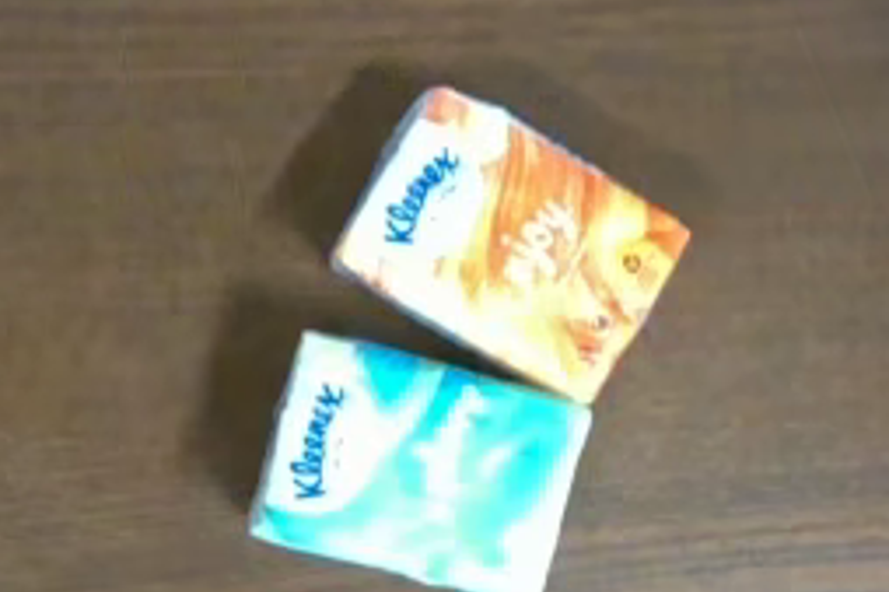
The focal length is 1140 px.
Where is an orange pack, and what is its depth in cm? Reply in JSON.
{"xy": [502, 239], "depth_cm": 28.2}
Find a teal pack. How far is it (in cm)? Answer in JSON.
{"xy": [425, 453], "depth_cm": 27.3}
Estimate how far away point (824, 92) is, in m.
0.315
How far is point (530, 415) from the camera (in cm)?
27.5
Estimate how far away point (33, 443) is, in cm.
29.8
